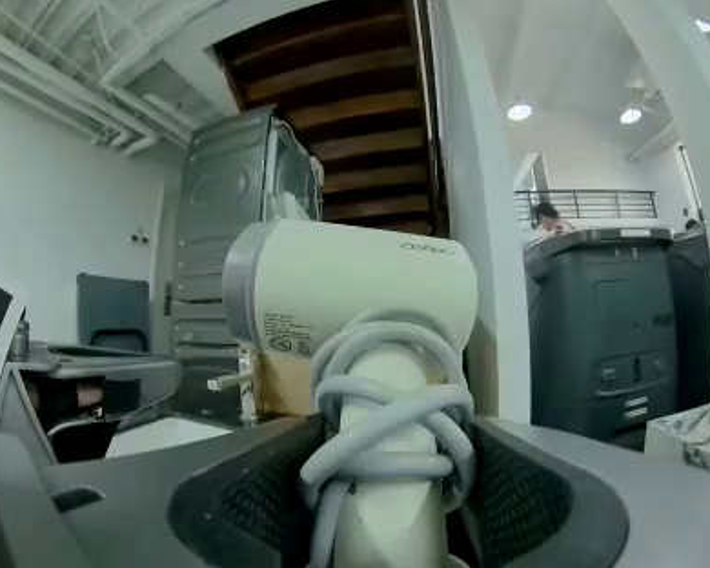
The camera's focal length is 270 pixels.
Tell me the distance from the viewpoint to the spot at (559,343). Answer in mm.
About 765 mm.
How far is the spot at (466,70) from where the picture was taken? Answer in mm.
About 809 mm.
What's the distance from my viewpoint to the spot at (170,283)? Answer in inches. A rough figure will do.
About 102 in.
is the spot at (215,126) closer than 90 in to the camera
Yes.
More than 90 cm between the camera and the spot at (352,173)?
Yes.
